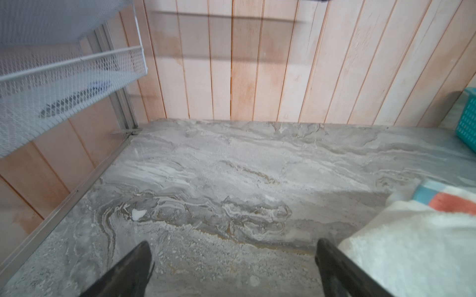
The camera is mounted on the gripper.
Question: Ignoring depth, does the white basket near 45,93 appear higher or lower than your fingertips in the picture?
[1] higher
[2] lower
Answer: 1

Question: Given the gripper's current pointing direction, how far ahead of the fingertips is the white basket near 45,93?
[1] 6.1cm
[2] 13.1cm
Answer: 2

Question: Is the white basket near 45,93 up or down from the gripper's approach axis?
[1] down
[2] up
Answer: 2

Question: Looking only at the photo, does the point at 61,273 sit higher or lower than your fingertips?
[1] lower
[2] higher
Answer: 1

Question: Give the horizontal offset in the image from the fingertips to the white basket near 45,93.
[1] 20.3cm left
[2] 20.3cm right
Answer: 1

